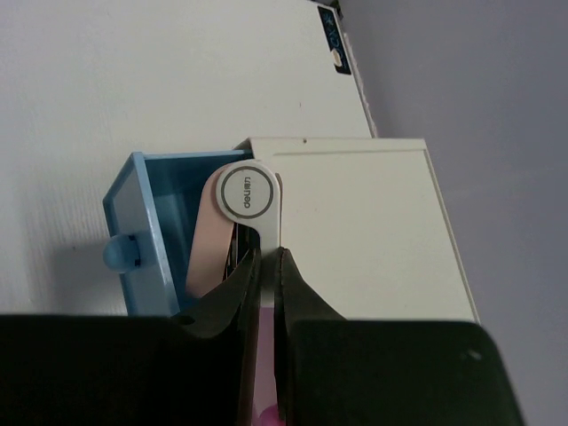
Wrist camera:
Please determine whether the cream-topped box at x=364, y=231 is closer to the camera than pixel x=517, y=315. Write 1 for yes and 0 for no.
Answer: 1
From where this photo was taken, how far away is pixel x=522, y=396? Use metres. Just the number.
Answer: 0.433
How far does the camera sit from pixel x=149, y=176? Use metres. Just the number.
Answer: 0.173
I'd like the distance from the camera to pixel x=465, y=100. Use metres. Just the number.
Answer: 0.438
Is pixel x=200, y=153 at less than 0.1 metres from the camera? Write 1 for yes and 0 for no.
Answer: 0
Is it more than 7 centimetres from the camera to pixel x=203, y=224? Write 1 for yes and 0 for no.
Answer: 1
